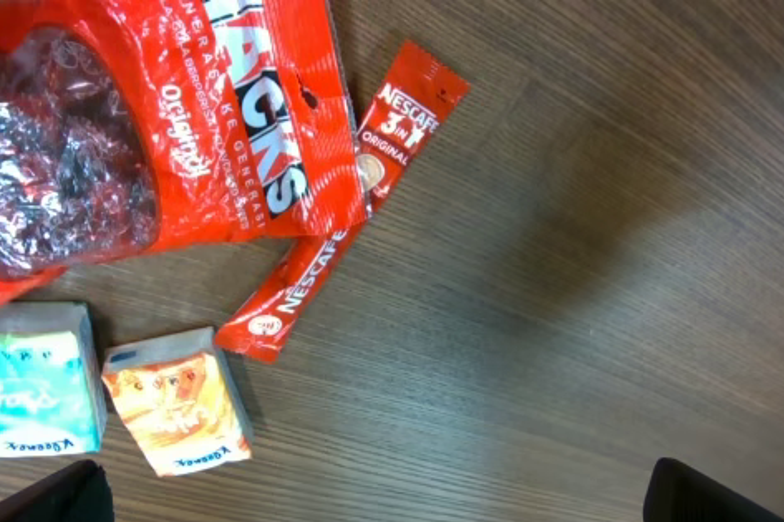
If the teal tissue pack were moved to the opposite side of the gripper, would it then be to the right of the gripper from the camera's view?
Yes

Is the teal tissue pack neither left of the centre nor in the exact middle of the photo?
No

